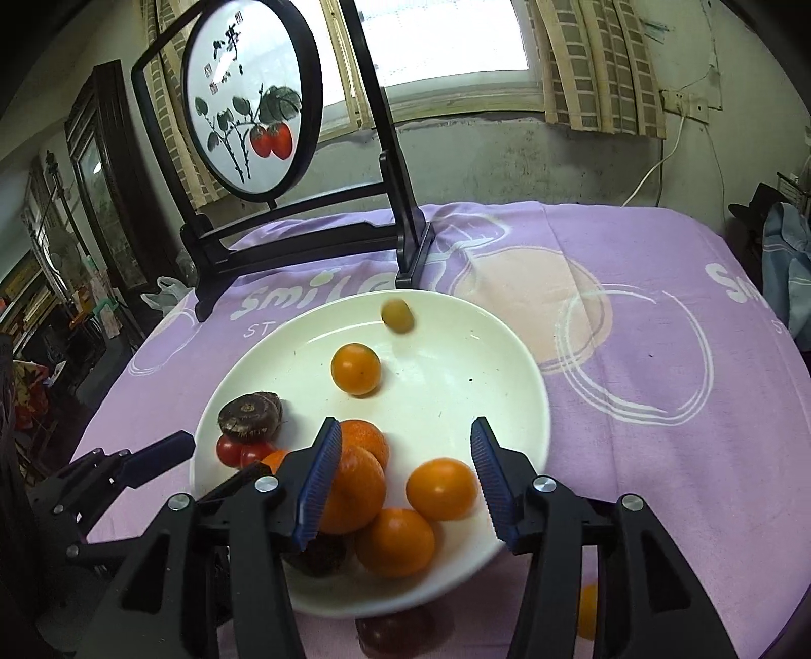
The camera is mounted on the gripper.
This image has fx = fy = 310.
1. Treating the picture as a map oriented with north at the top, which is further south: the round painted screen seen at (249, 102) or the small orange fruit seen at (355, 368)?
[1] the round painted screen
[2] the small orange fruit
2
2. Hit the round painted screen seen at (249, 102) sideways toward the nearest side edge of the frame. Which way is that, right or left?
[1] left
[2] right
1
